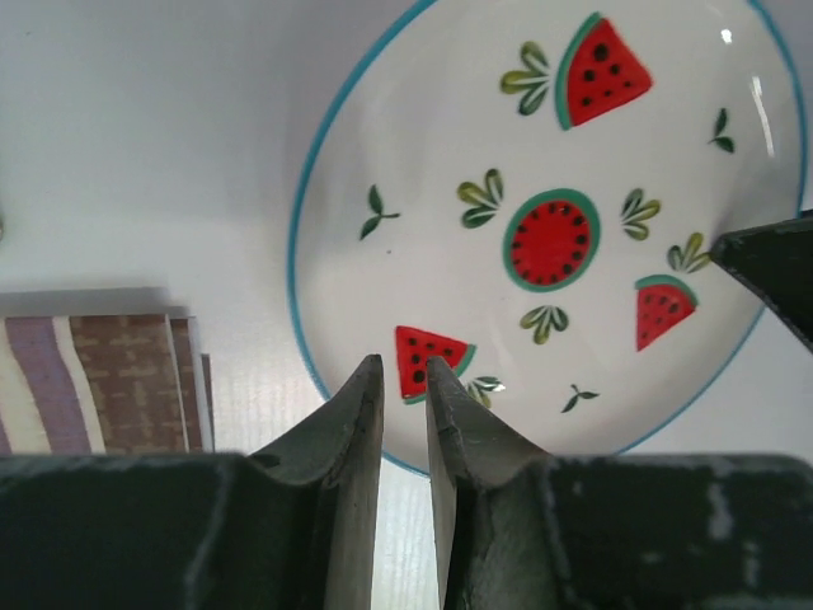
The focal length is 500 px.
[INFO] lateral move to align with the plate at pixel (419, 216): Right by 0.6 centimetres
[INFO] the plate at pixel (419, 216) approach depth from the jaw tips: 5.6 centimetres
